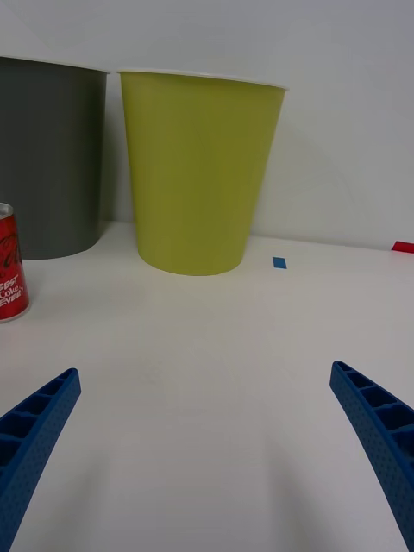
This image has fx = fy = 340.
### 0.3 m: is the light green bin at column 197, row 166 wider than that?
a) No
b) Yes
a

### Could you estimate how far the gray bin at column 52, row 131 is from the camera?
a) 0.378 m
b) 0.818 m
a

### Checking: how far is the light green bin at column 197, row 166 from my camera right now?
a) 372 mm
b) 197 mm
a

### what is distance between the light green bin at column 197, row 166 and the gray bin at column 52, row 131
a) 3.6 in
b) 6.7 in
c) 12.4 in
b

